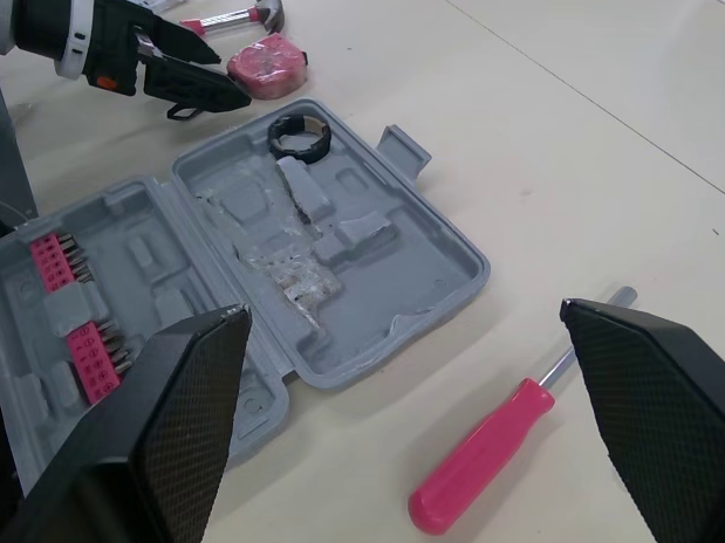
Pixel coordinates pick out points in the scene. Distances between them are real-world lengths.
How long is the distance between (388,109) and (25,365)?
11.49 inches

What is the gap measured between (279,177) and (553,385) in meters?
0.212

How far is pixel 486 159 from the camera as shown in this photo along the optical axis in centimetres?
32.5

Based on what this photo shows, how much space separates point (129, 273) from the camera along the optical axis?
275 millimetres

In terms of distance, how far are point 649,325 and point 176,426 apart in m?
0.075

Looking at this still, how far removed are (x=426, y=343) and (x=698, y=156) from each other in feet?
0.801

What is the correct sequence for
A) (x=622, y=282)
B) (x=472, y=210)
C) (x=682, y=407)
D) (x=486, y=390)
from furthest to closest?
(x=472, y=210), (x=622, y=282), (x=486, y=390), (x=682, y=407)

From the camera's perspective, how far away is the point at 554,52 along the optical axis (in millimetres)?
395

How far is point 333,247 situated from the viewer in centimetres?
27.2

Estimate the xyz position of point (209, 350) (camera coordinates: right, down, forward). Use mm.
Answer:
(-26, 14, 79)

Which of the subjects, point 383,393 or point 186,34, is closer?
point 383,393

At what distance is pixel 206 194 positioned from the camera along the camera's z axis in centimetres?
31.1

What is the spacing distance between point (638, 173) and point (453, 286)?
0.166 m

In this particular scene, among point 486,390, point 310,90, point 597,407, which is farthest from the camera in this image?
point 310,90

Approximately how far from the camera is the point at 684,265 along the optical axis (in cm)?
27.0

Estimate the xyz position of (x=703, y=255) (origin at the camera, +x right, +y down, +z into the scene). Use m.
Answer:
(0.205, -0.009, 0.274)

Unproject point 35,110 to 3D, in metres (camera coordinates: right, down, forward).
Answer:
(-0.271, -0.134, 0.379)

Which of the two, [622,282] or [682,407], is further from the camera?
[622,282]

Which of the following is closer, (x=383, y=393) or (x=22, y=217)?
(x=383, y=393)

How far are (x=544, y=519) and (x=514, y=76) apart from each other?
0.326 meters

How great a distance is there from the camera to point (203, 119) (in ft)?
1.188

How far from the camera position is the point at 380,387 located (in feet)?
0.774

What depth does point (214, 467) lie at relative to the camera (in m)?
0.079
